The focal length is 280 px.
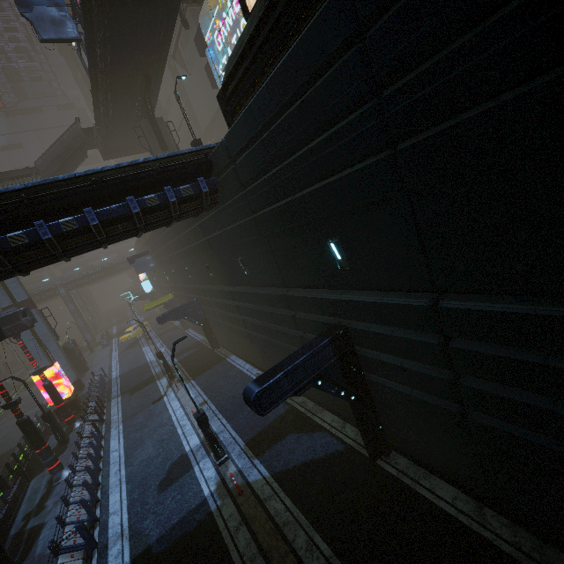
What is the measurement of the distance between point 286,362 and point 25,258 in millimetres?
8618

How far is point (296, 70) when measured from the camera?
6137 millimetres

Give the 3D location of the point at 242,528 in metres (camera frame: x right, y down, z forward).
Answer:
(-1.27, 7.96, 9.12)

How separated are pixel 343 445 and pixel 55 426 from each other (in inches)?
759

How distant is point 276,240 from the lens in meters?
10.2

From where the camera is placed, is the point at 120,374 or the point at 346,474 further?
the point at 120,374

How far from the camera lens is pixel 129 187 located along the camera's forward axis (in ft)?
31.7

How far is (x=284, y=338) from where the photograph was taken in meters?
13.0

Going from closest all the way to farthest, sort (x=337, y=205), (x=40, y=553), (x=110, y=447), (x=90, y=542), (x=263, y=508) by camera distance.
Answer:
(x=337, y=205)
(x=263, y=508)
(x=90, y=542)
(x=40, y=553)
(x=110, y=447)

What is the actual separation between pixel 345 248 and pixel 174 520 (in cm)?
1147

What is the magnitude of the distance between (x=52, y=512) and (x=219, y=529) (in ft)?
31.9

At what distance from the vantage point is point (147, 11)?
17500 mm

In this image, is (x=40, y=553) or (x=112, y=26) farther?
(x=112, y=26)

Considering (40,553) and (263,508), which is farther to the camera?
(40,553)

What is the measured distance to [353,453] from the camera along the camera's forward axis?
33.3 feet

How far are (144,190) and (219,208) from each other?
3.23m

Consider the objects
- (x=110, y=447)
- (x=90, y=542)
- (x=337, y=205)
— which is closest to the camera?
(x=337, y=205)

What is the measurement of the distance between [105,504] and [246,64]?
1779 cm

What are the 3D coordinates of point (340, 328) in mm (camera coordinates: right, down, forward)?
(1784, 1409, 8586)

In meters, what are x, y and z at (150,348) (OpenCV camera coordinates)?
(-15.68, 7.92, 33.56)

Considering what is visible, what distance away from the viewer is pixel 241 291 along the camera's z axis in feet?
48.8

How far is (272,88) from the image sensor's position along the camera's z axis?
6.91m

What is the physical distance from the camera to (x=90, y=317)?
63094 mm
